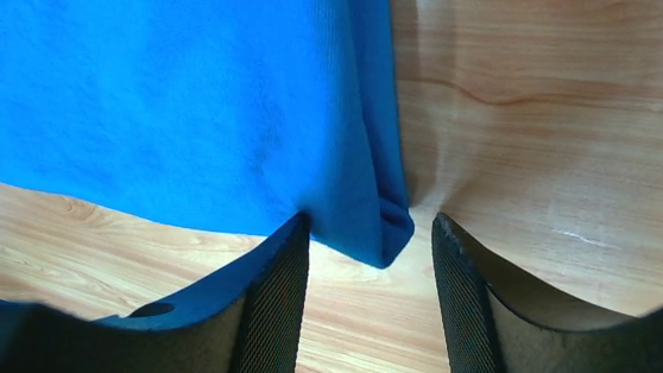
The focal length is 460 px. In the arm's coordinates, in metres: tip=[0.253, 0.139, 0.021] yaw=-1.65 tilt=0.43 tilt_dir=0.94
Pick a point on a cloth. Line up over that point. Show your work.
Cloth: pixel (196, 54)
Where the gripper would land: (371, 227)
Offset right in the image ≈ -0.048 m
Offset up in the image ≈ 0.054 m
Image right, in the arm's axes = (cos(yaw), sin(yaw)) = (cos(-1.65), sin(-1.65)) = (-0.079, -0.997)
Image up, in the arm's axes = (-sin(yaw), cos(yaw)) = (0.997, -0.079)
Move = offset right × image right + offset up × image up = -0.048 × (-0.079, -0.997) + 0.054 × (0.997, -0.079) = (0.058, 0.044) m
New position = tip + move = (0.253, 0.139) + (0.058, 0.044) = (0.311, 0.183) m
Length of the move = √(0.058² + 0.044²) = 0.073 m
Lined up before moving (within 0.02 m)? 0.073 ≥ 0.02, so no
